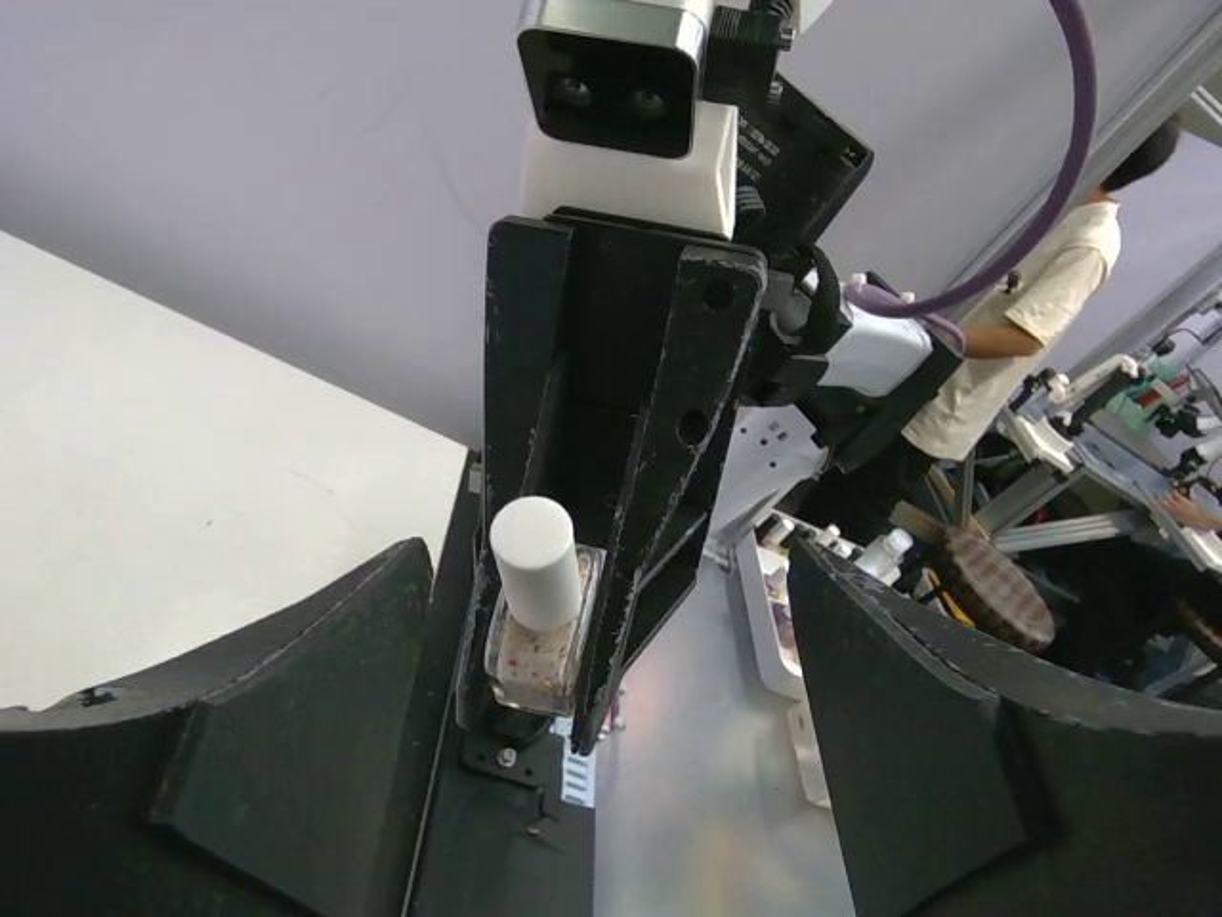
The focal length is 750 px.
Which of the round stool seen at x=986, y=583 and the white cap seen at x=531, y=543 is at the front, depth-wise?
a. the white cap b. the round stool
a. the white cap
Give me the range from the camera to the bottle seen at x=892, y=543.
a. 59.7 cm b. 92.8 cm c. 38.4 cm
b. 92.8 cm
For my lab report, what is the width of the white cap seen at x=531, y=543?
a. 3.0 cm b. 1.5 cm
b. 1.5 cm
